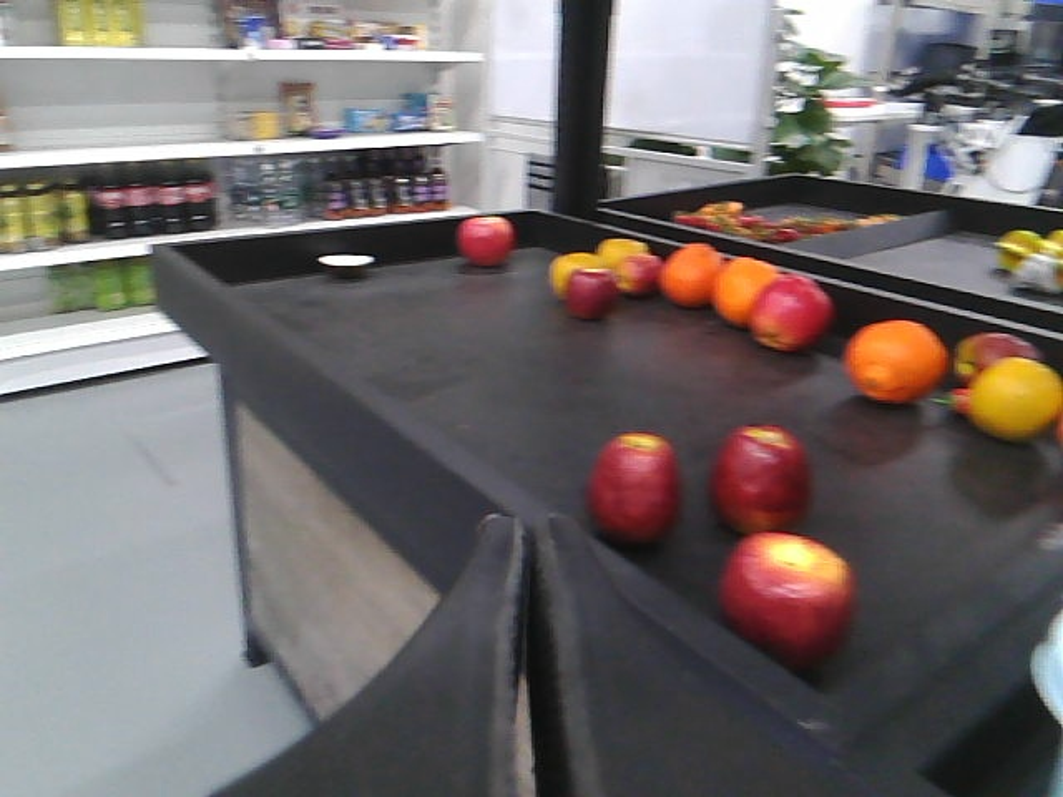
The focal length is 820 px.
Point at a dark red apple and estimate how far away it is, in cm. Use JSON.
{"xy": [485, 236], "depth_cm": 141.0}
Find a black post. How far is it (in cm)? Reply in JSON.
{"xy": [582, 62], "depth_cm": 149.6}
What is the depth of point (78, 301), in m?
2.867
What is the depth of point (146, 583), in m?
1.690
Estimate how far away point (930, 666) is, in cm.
41.6
